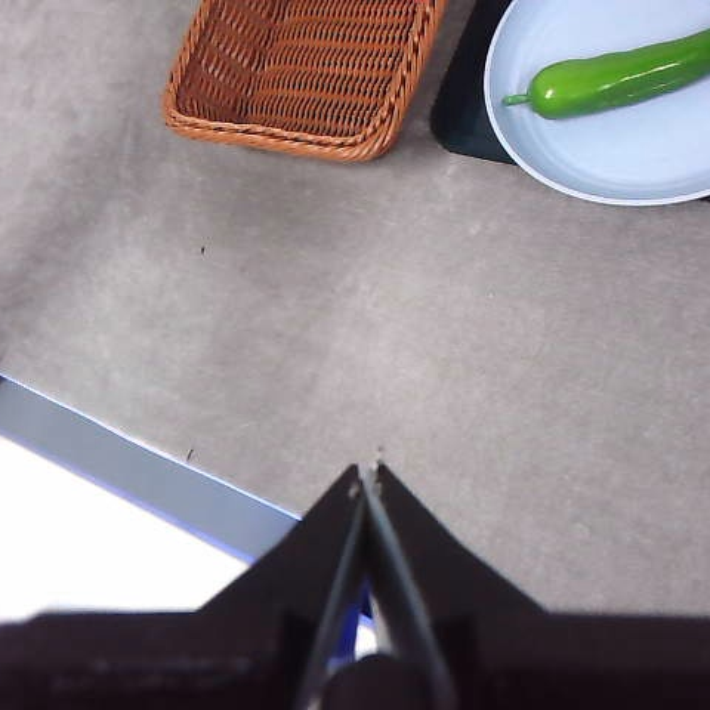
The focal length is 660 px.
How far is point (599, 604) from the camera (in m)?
0.35
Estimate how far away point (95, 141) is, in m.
0.60
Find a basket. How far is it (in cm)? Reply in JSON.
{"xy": [301, 77], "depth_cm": 51.0}
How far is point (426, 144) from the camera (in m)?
0.46
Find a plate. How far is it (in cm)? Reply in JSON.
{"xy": [695, 141], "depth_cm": 38.3}
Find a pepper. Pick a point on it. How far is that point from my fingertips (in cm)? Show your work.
Where the fingertips would meet: at (372, 513), depth ≈ 12.3 cm
Pepper: at (573, 88), depth ≈ 38.8 cm
Ahead = object depth - fingertip depth = 38.8 - 12.3 = 26.5 cm
Right of the fingertips ≈ 11.8 cm
Down from the fingertips ≈ -18.3 cm
Total distance = √(ahead² + right² + down²) = √(26.5² + 11.8² + (-18.3)²) = 34.3 cm
